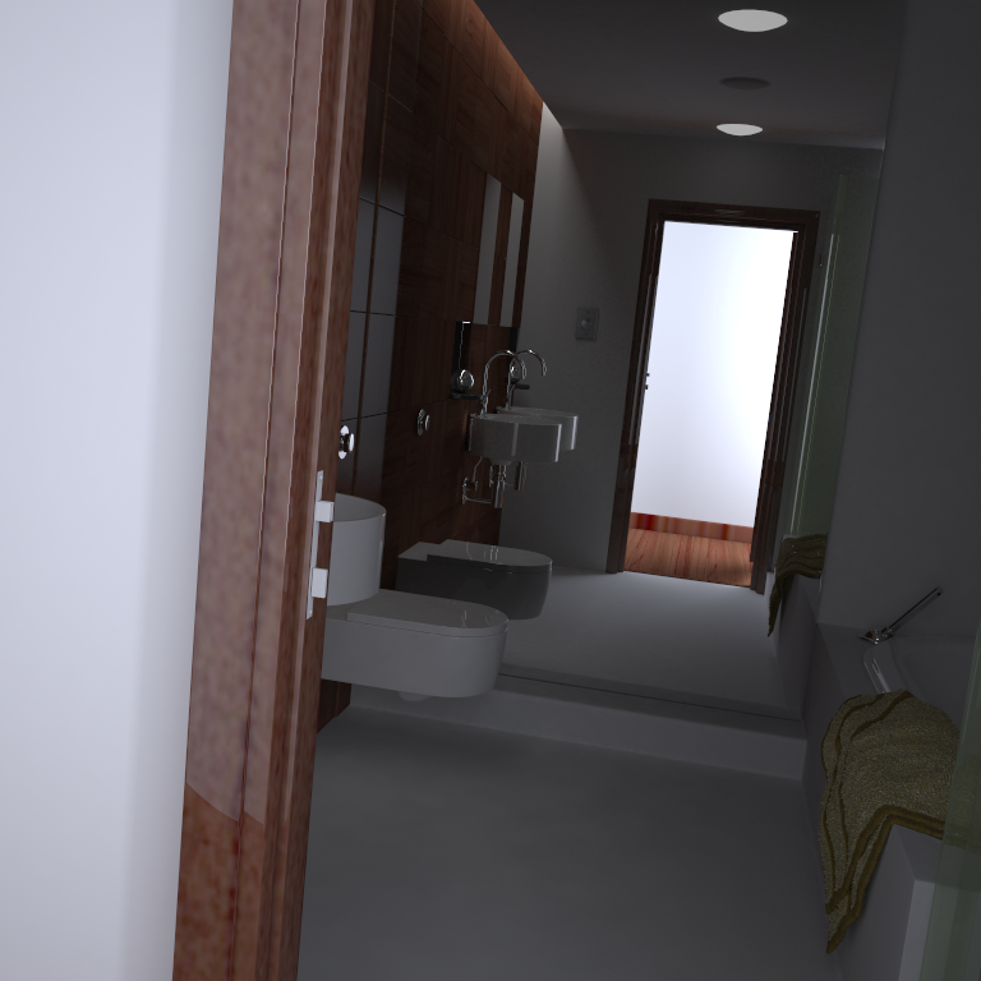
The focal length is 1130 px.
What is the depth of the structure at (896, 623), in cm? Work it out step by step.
Endpoints: (865, 641), (942, 591)
Real size ≈ 27.1 cm
Size in the image = √((942 − 865)² + (641 − 591)²) = 92 px
Depth = focal length × real size / size in the image = 1130 × 27.1 / 92 = 332.9 cm
